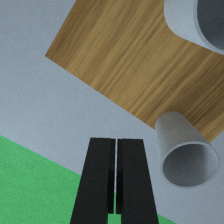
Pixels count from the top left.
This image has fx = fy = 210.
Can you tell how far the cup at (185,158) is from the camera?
30 cm

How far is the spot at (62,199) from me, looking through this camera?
126 cm

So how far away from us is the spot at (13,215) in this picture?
133 cm

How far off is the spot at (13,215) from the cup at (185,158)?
139 cm

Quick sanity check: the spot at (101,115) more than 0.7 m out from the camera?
No

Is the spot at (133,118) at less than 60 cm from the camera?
Yes

